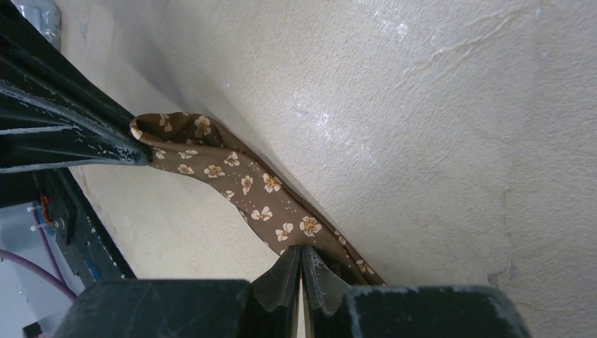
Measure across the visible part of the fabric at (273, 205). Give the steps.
Actual size ≈ 13.9 cm
Endpoints: (143, 115), (382, 281)
Size in the image = sqrt((382 - 143)^2 + (281 - 115)^2) = 291 px
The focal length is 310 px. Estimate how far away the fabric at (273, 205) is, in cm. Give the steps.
Distance = focal length * actual size / size in the image = 310 * 13.9 / 291 = 14.8 cm
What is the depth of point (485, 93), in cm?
9.7
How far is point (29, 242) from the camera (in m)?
0.505
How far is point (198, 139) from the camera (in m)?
0.171
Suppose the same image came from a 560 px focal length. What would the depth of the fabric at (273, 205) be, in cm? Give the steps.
Distance = focal length * actual size / size in the image = 560 * 13.9 / 291 = 26.7 cm
